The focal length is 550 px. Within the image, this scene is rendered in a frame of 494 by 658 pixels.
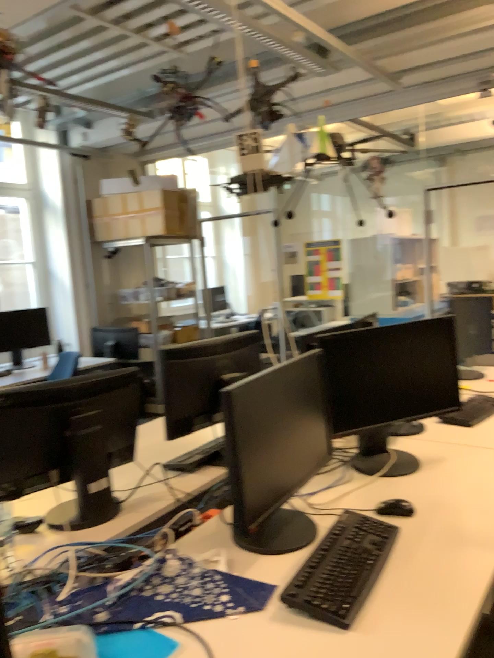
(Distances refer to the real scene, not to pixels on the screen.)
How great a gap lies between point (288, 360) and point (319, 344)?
0.29 metres

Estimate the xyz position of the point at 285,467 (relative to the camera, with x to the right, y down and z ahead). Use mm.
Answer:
(104, 390, 1536)

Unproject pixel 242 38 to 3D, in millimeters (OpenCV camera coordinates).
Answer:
(-37, -1730, 3320)

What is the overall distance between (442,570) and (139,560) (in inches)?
29.8

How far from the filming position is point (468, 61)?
151 inches

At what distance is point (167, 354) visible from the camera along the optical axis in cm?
207

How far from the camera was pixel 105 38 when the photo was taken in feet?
12.5

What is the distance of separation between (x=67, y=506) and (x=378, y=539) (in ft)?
3.57

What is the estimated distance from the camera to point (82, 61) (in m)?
4.16

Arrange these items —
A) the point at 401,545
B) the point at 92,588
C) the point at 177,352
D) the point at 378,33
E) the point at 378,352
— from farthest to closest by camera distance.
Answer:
the point at 378,33 > the point at 177,352 > the point at 378,352 > the point at 401,545 > the point at 92,588

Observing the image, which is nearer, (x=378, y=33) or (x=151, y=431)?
(x=151, y=431)

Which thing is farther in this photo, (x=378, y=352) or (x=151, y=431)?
(x=151, y=431)

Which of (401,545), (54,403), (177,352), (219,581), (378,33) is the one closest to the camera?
(219,581)

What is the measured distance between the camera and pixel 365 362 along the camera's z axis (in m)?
1.94

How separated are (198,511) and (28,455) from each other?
21.9 inches

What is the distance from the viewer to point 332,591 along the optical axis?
1.22 meters

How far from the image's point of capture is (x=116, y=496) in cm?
192

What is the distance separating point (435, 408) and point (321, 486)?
0.54 m

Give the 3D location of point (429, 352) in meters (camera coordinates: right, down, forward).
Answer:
(0.67, 0.09, 2.04)

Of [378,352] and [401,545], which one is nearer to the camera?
[401,545]

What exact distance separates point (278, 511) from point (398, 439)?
0.82m

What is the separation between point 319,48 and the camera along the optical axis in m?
3.79

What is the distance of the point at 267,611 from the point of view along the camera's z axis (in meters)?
1.22
